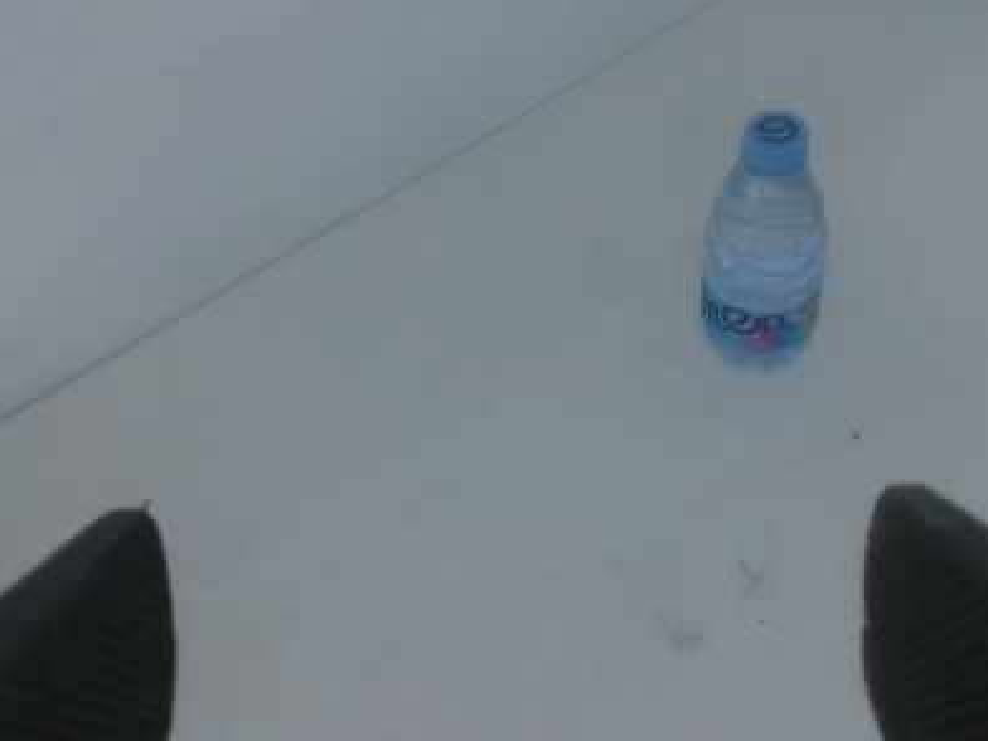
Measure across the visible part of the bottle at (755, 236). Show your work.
Real size ≈ 5.9 cm
Edge pixels: (706, 232), (824, 242)
Apparent size = √((824 - 706)² + (242 - 232)²) = 118 px
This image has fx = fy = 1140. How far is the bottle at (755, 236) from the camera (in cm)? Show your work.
Depth = focal length × real size / apparent size = 1140 × 5.9 / 118 = 57.0 cm
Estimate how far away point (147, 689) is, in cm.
10.9
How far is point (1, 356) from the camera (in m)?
0.68
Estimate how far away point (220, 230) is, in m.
0.72
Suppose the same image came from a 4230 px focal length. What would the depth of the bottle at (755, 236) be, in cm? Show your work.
Depth = focal length × real size / apparent size = 4230 × 5.9 / 118 = 211.5 cm
